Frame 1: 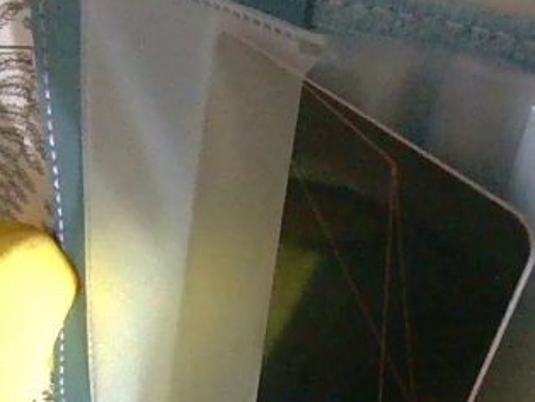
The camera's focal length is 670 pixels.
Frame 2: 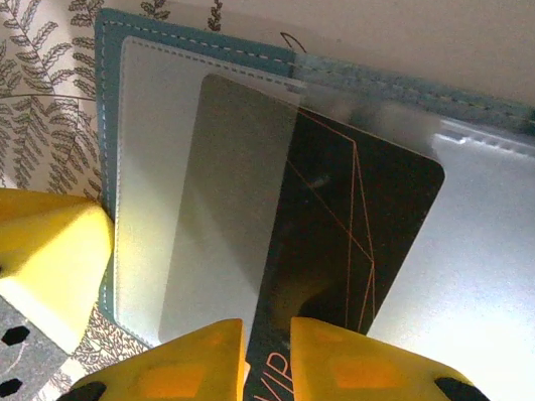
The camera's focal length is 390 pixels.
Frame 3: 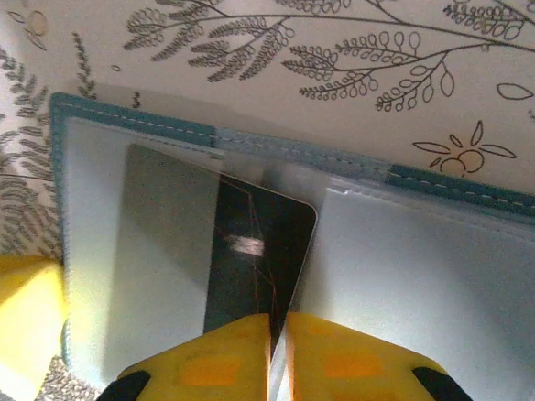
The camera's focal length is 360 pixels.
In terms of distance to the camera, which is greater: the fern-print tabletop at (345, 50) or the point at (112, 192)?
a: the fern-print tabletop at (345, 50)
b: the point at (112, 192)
b
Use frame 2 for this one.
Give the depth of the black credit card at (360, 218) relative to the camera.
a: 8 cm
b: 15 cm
a
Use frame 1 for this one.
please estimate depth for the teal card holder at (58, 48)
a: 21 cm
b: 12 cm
b
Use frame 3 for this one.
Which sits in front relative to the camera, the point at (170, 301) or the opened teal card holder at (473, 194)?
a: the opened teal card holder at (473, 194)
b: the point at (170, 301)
a
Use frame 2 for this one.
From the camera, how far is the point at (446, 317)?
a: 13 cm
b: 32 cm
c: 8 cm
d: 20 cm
c
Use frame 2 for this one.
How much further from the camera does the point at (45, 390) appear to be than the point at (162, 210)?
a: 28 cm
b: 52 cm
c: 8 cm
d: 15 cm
c
